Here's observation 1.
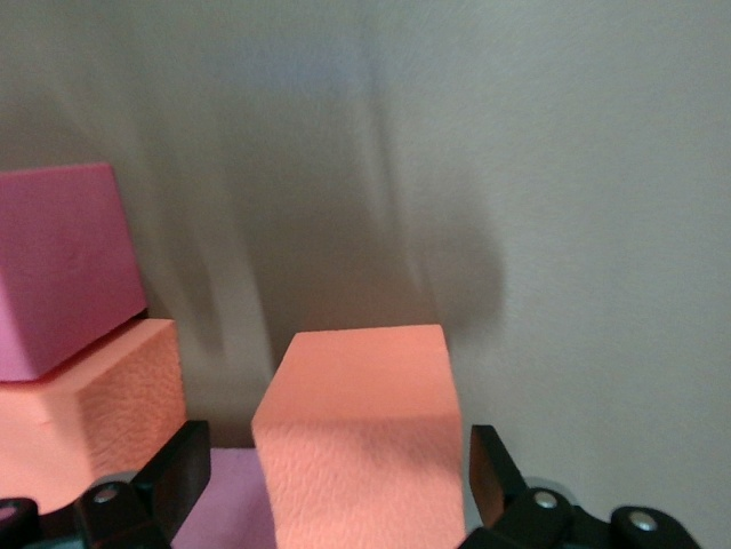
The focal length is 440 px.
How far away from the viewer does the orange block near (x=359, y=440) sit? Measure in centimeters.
From the viewpoint of this photo, the orange block near (x=359, y=440) is 11.9 centimetres away.
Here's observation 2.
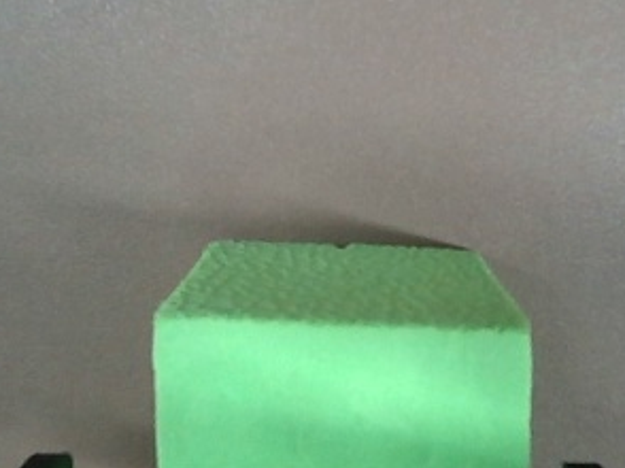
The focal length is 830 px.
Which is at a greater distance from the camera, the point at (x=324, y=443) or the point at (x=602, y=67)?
In terms of distance to the camera, between the point at (x=324, y=443) and the point at (x=602, y=67) the larger belongs to the point at (x=602, y=67).
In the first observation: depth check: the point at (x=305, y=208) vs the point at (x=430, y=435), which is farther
When the point at (x=305, y=208) and the point at (x=430, y=435) are compared by camera distance, the farther is the point at (x=305, y=208).
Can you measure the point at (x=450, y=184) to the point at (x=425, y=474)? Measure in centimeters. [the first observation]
Straight-line distance, the point at (x=450, y=184) to the point at (x=425, y=474): 9.7 centimetres.
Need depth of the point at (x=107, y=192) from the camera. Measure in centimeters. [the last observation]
Measured from the camera, the point at (x=107, y=192) is 18.6 centimetres away.
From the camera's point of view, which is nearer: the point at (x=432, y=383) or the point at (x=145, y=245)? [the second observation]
Out of the point at (x=432, y=383) and the point at (x=145, y=245), closest to the camera is the point at (x=432, y=383).
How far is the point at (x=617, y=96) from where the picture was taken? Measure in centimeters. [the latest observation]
From the look of it, the point at (x=617, y=96) is 17.6 centimetres from the camera.
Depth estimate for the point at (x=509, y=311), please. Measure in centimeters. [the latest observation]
Looking through the camera, the point at (x=509, y=311) is about 13.9 centimetres away.
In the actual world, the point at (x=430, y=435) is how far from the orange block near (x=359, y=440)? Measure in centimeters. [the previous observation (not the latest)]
The estimated distance from the orange block near (x=359, y=440) to the point at (x=430, y=435) is 1.9 centimetres.
